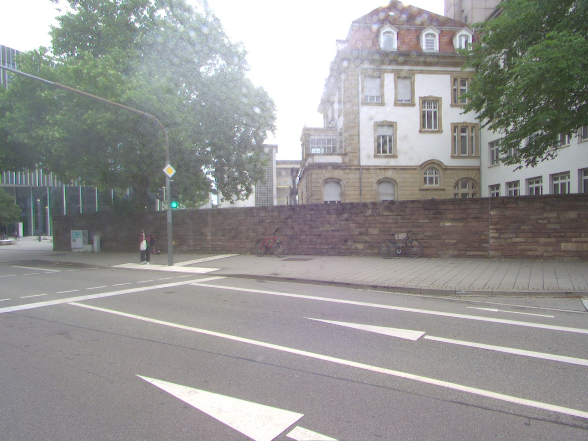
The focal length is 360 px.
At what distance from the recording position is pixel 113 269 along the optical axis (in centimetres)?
1452

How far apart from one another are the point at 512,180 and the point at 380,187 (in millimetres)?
10088

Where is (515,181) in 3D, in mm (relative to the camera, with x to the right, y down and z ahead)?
(16772, -2821, 26540)

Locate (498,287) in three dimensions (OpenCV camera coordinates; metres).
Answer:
(4.88, 1.53, 8.31)

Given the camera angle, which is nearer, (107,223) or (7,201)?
(107,223)

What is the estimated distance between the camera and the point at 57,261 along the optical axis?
62.1 ft

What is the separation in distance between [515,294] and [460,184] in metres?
25.7

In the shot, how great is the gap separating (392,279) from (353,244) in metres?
5.79

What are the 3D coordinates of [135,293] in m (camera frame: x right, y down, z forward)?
(-3.79, 1.68, 8.84)

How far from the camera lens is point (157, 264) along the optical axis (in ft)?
51.6

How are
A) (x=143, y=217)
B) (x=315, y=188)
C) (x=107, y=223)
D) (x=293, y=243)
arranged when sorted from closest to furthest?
(x=293, y=243) < (x=143, y=217) < (x=107, y=223) < (x=315, y=188)

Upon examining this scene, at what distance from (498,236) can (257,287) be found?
30.8ft

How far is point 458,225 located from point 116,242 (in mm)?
19224

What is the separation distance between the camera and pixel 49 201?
61.3 metres

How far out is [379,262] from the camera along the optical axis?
13.2 m

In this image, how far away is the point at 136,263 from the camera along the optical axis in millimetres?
16557

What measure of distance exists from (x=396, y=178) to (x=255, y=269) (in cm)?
2142

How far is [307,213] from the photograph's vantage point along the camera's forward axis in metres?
16.4

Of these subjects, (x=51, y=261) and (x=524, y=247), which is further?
(x=51, y=261)

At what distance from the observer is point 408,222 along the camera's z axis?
14.4 metres

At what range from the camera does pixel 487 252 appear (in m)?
13.2

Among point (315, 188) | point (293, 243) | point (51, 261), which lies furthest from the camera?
point (315, 188)

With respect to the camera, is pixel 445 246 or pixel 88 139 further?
pixel 88 139
